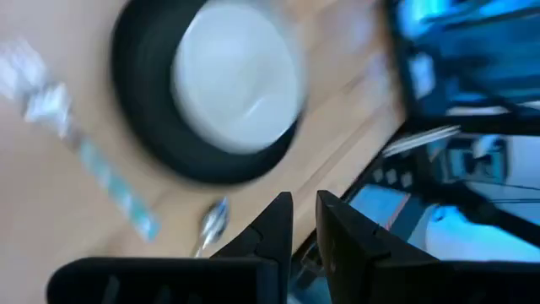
To line up with the spoon, the gripper must shift left.
Along the gripper's pointing direction, the spoon lies ahead of the fingertips by 21.3 cm.
Seen from the wrist camera, the spoon sits off the gripper axis vertically, at 15.3 cm down.
